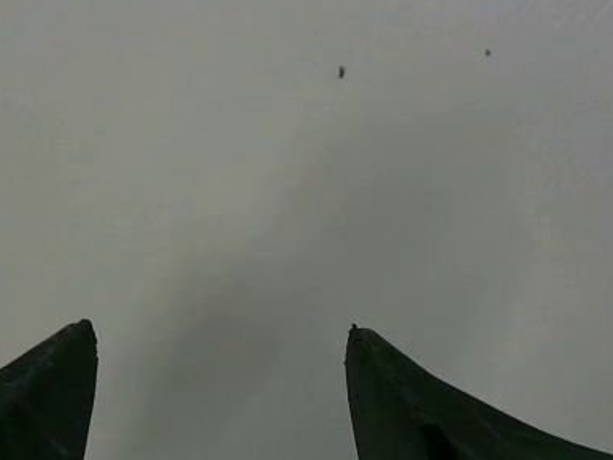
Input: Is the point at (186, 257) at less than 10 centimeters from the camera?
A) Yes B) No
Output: B
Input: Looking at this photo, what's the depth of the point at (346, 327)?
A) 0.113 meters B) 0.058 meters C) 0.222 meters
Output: C
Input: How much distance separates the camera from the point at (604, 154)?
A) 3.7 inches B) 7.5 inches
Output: B
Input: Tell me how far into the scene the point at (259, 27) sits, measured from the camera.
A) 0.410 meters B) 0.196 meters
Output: B
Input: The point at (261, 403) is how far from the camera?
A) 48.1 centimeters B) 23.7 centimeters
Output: B
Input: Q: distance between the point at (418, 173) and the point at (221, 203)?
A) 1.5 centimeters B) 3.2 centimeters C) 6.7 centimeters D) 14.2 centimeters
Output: C
